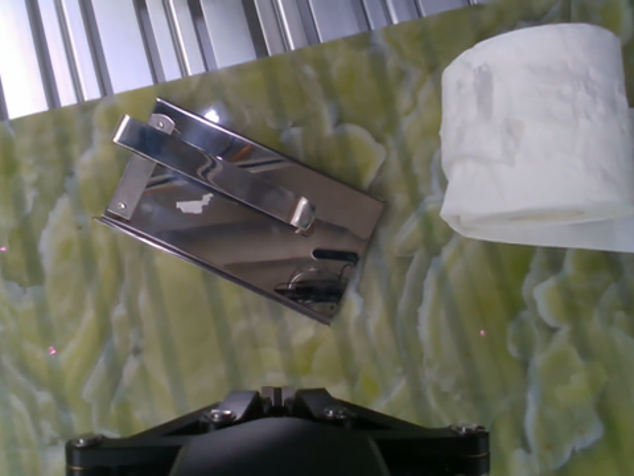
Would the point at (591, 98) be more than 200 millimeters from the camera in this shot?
yes
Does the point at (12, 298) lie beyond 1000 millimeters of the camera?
no
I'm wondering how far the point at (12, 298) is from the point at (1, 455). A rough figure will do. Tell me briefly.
107 millimeters or so.
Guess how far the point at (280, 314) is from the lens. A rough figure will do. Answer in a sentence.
That's 421 millimeters.
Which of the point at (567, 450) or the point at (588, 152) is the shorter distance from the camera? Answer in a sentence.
I'd say the point at (588, 152).
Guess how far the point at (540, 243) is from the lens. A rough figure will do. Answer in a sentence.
The camera is 427 millimeters from the point at (540, 243).
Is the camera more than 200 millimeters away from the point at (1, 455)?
yes
